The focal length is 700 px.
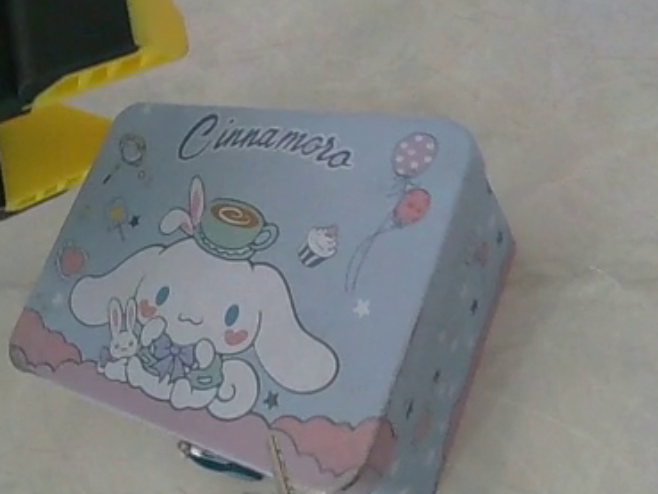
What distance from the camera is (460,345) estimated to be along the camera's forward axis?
25.3 cm

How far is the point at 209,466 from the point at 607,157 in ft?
0.694

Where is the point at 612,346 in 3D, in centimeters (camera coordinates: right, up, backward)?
(10.4, -3.7, -25.8)

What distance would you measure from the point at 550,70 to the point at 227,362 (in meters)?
0.199

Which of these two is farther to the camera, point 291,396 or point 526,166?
point 526,166

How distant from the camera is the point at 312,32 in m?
0.401

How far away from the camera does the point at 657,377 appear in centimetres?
24.7

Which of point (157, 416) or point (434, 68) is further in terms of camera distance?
point (434, 68)

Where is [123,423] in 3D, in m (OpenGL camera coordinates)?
(-0.102, -0.088, -0.340)

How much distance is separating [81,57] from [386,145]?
0.102 m

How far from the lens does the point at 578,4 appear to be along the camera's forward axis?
33.1cm

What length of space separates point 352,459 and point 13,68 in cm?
14.9

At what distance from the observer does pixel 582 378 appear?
25.7 cm

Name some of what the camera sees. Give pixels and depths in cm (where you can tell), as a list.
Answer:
- key (286, 489)
- padlock (214, 459)
- tin (279, 268): 24.0 cm

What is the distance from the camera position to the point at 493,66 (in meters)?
0.337

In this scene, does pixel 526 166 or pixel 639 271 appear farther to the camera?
pixel 526 166

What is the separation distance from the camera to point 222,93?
41.3 centimetres

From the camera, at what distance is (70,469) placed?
1.123 ft
